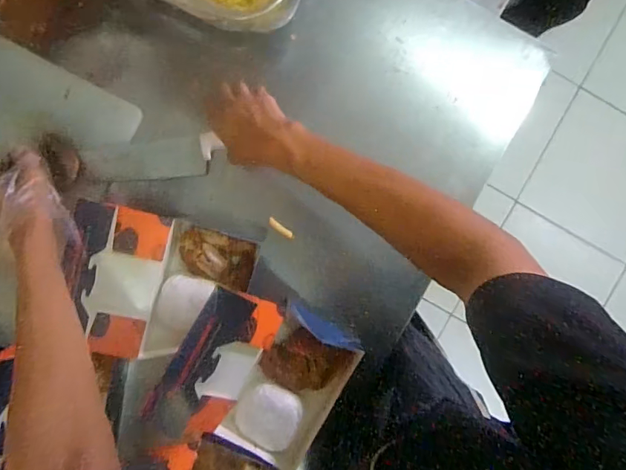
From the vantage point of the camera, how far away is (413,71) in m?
0.63

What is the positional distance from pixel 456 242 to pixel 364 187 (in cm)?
9.6

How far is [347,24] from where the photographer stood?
2.097ft

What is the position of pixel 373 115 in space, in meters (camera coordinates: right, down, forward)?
(0.083, -0.163, 0.652)

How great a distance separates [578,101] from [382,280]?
1.15 m

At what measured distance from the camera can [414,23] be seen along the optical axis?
62.6cm

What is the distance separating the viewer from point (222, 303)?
51.4cm

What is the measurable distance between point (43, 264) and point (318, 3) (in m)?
0.46

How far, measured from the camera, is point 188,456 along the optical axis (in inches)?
22.54

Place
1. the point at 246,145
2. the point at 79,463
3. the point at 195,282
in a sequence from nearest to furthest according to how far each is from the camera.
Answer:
the point at 79,463, the point at 246,145, the point at 195,282

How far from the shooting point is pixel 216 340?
0.52 meters

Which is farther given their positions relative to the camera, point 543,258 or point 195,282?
point 543,258

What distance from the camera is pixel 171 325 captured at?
591mm

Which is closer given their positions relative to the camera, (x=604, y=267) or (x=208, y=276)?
(x=208, y=276)

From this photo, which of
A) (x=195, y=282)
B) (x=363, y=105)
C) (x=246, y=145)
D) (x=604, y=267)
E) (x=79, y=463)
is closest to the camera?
(x=79, y=463)

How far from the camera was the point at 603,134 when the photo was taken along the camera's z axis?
144.7 centimetres

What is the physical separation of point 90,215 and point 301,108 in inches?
12.08

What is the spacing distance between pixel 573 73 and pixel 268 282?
1264mm

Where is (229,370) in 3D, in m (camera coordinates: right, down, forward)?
(-0.096, 0.154, 0.555)

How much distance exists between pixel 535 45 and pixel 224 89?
399 mm

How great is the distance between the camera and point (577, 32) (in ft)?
4.49

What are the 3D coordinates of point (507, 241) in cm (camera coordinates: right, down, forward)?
(15.7, 0.5, 39.4)

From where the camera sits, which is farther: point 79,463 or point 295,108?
point 295,108
